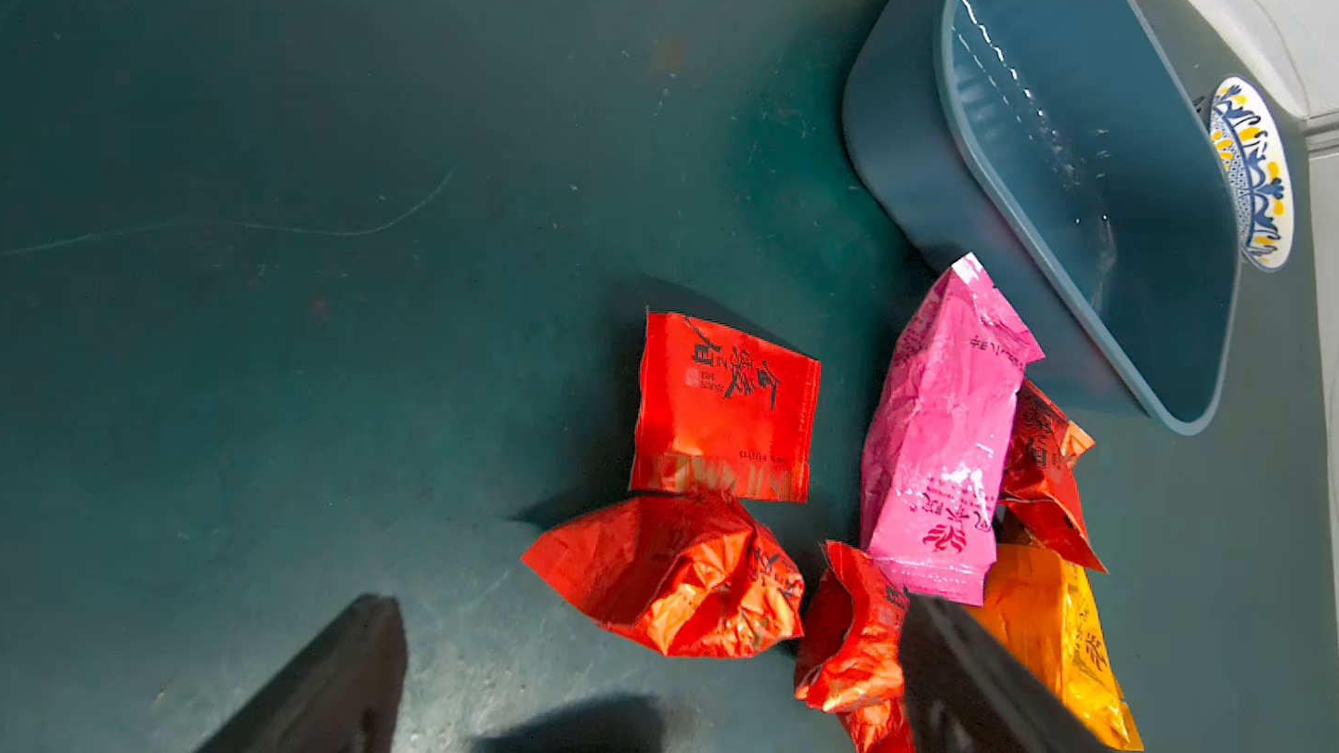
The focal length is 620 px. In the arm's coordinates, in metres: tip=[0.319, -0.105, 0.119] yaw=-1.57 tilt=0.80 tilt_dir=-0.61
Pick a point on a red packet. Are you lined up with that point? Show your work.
Red packet: pixel (723, 433)
Where the gripper would land if lowered vertically: (473, 520)
Gap right in the image: about 0.078 m
Gap up in the image: about 0.023 m
Image right, in the arm's axes = (cos(yaw), sin(yaw)) = (cos(-1.57), sin(-1.57)) = (0.001, -1.000)
Image up, in the arm's axes = (-sin(yaw), cos(yaw)) = (1.000, 0.001)
Move = gap right * image right + gap up * image up = 0.078 * (0.001, -1.000) + 0.023 * (1.000, 0.001) = (0.023, -0.078) m
New position = tip + move = (0.319, -0.105) + (0.023, -0.078) = (0.342, -0.183) m
Length of the move = sqrt(0.023^2 + (-0.078)^2) = 0.081 m
Lined up (within 0.02 m)? 0.081 >= 0.02, so no
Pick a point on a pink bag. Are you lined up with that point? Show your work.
Pink bag: pixel (934, 448)
Where the gripper would land if lowered vertically: (473, 520)
Gap right in the image: about 0.169 m
Gap up in the image: about 0.015 m
Image right, in the arm's axes = (cos(yaw), sin(yaw)) = (cos(-1.57), sin(-1.57)) = (0.001, -1.000)
Image up, in the arm's axes = (-sin(yaw), cos(yaw)) = (1.000, 0.001)
Move = gap right * image right + gap up * image up = 0.169 * (0.001, -1.000) + 0.015 * (1.000, 0.001) = (0.015, -0.169) m
New position = tip + move = (0.319, -0.105) + (0.015, -0.169) = (0.334, -0.274) m
Length of the move = sqrt(0.015^2 + (-0.169)^2) = 0.170 m
Lined up (within 0.02 m)? 0.170 >= 0.02, so no
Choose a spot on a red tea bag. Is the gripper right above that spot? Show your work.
Red tea bag: pixel (1039, 491)
Where the gripper would land if lowered vertically: (473, 520)
Gap right in the image: about 0.226 m
Gap up in the image: about -0.003 m
Image right, in the arm's axes = (cos(yaw), sin(yaw)) = (cos(-1.57), sin(-1.57)) = (0.001, -1.000)
Image up, in the arm's axes = (-sin(yaw), cos(yaw)) = (1.000, 0.001)
Move = gap right * image right + gap up * image up = 0.226 * (0.001, -1.000) + (-0.003) * (1.000, 0.001) = (-0.003, -0.226) m
New position = tip + move = (0.319, -0.105) + (-0.003, -0.226) = (0.316, -0.331) m
Length of the move = sqrt((-0.003)^2 + (-0.226)^2) = 0.226 m
Lined up (within 0.02 m)? 0.226 >= 0.02, so no
